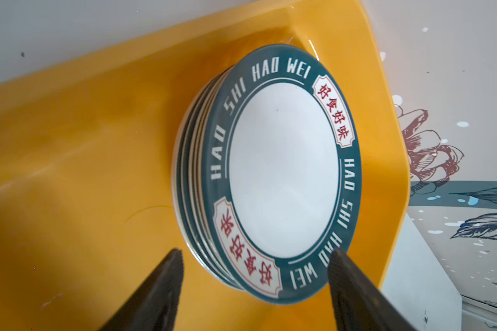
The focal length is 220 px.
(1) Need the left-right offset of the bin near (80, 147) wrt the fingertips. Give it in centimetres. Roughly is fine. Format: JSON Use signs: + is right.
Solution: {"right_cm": -10}
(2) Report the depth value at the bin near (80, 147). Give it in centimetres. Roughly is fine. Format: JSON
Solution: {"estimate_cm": 13}
